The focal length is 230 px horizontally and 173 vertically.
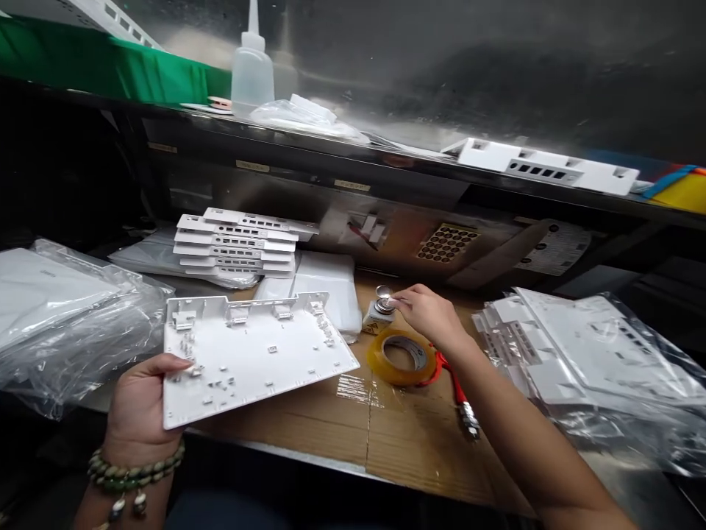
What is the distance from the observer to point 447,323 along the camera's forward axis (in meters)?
0.34

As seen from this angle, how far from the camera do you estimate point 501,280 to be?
675mm

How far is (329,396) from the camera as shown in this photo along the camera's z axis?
366 millimetres

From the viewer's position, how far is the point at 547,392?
0.36 metres

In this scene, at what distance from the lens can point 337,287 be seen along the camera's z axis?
517 mm

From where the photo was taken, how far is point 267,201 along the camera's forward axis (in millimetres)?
636

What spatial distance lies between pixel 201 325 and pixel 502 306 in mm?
536

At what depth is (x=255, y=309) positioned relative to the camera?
322 millimetres

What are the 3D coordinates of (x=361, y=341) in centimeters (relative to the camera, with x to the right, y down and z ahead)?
(1.5, 20.3, 46.6)

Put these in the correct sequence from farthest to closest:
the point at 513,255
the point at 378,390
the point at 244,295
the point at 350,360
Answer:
the point at 513,255 > the point at 244,295 > the point at 378,390 > the point at 350,360

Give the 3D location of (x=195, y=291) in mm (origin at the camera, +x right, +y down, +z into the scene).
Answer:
(-353, 80, 476)

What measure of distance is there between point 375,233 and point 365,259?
114 mm

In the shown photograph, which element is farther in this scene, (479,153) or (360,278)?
(360,278)

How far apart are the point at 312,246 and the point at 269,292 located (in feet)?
0.76

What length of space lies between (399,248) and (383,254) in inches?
1.93

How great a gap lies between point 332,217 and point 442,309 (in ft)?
1.40

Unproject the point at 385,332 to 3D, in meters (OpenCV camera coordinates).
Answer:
(0.062, 0.177, 0.460)

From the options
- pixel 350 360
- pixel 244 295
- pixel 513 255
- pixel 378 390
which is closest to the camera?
pixel 350 360

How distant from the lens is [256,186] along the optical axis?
2.112 feet

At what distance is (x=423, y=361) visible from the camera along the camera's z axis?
435mm

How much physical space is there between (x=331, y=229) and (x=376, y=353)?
406mm

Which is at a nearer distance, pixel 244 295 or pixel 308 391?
pixel 308 391

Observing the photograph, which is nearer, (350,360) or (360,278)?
(350,360)
